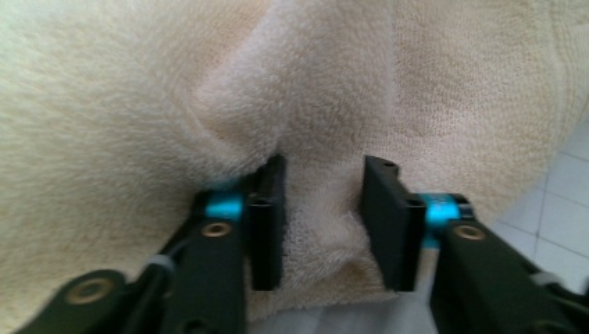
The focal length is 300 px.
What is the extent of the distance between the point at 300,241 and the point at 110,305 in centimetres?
5.3

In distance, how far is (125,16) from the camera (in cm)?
7.5

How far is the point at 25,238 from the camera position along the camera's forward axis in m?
0.076

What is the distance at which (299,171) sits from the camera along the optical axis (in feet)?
0.325

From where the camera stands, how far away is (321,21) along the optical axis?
83mm

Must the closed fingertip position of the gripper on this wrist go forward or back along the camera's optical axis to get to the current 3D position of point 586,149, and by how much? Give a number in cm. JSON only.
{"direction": "forward", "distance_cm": 3.6}

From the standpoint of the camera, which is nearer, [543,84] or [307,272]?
[307,272]

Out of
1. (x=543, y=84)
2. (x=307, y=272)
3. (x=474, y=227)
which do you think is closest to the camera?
(x=474, y=227)

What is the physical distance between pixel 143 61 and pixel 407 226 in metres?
0.075

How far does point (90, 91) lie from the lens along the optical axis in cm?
7.1

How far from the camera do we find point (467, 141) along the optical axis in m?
0.108

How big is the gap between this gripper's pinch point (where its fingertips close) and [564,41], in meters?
0.113

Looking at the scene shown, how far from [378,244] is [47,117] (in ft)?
0.292

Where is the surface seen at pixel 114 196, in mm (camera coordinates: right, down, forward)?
(-46, 8, 77)

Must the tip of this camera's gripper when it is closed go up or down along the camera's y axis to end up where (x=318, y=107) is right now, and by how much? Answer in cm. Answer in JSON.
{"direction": "up", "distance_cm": 2.6}

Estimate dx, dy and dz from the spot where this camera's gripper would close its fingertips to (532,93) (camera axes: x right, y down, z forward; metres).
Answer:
(0.081, -0.035, 0.001)

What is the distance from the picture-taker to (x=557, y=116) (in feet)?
0.365

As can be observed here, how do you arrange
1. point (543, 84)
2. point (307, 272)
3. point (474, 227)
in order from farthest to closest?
point (543, 84) → point (307, 272) → point (474, 227)

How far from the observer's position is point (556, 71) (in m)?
0.117

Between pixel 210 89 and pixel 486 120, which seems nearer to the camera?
pixel 210 89

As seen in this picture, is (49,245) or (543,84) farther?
(543,84)

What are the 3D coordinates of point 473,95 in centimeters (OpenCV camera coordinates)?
(6.9, -2.8, 11.5)

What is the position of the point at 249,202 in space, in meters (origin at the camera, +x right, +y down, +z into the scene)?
(-0.011, 0.009, 0.074)

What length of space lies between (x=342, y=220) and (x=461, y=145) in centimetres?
5.2

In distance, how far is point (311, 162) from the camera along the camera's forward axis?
0.329 ft

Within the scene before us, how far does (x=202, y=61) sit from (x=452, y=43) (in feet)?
0.296
